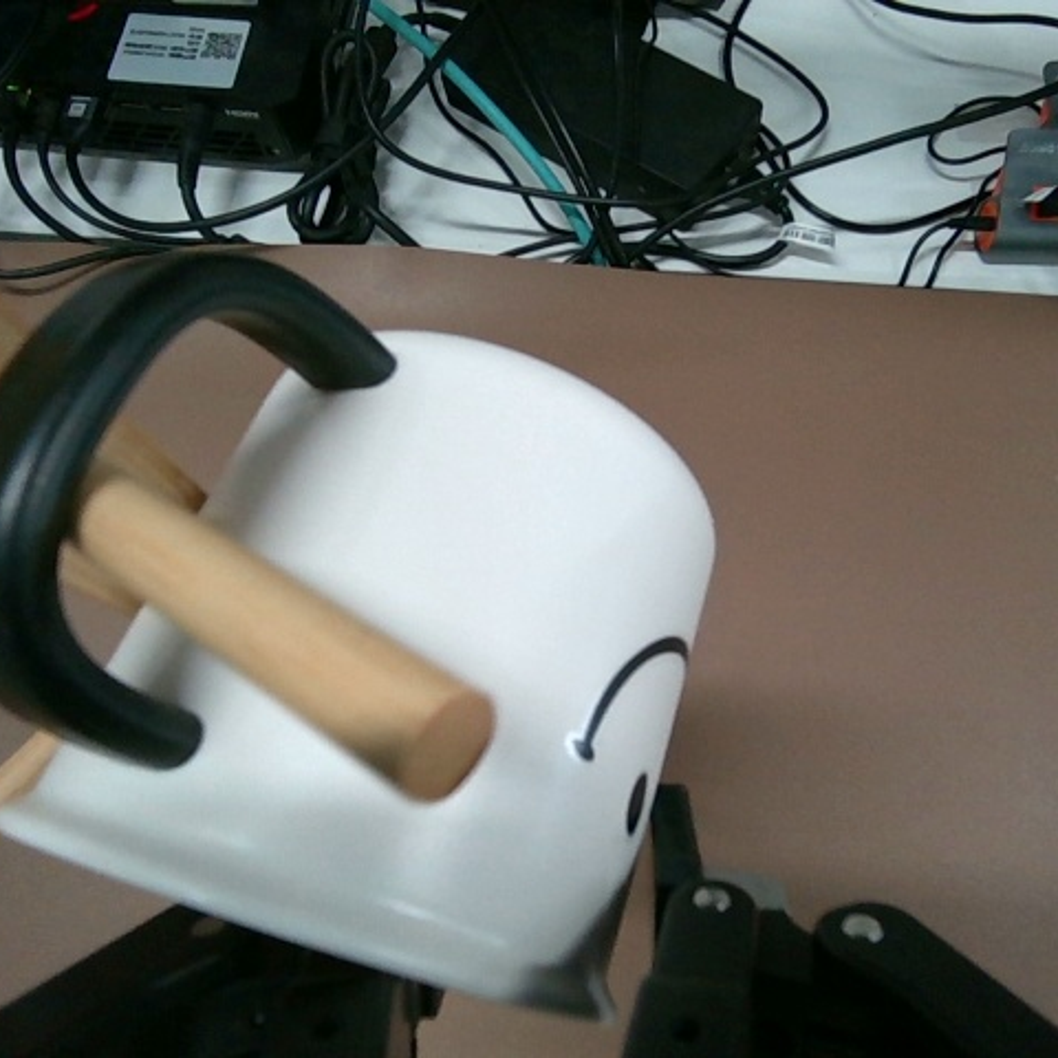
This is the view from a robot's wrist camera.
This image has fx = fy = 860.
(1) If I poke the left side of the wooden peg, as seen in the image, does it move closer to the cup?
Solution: Yes.
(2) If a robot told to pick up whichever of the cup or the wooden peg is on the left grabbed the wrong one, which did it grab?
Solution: The cup.
